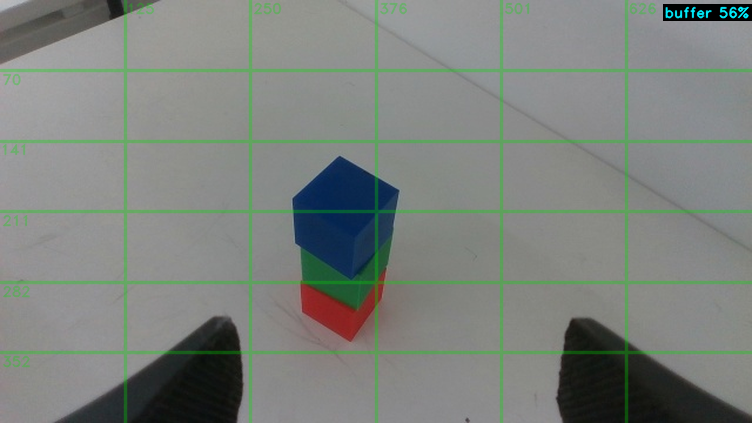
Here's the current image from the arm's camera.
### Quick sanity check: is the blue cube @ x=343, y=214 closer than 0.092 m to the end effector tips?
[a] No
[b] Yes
[a]

